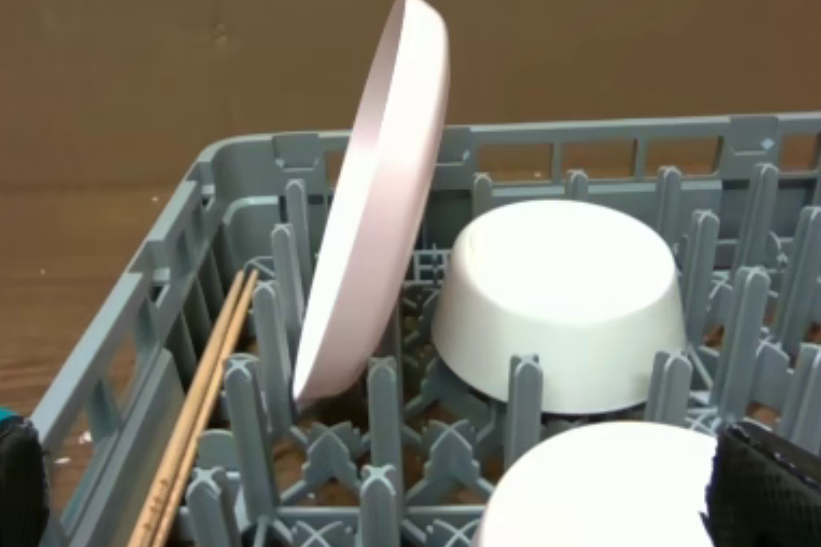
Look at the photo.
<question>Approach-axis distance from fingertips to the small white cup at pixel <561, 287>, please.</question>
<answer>Looks like 17.7 cm.</answer>
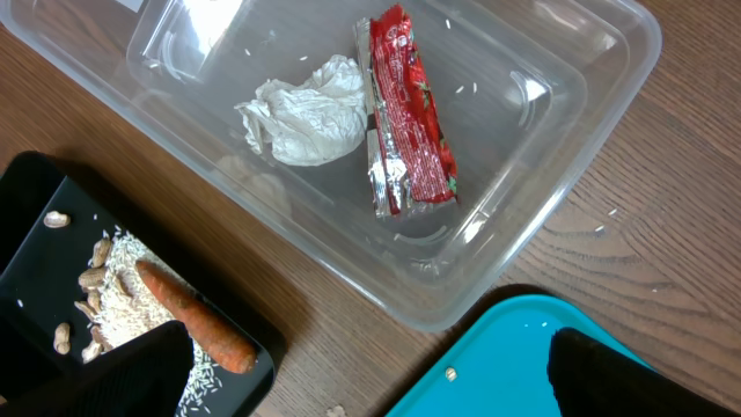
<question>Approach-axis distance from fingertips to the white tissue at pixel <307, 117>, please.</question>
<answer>Looks like 17.9 cm.</answer>
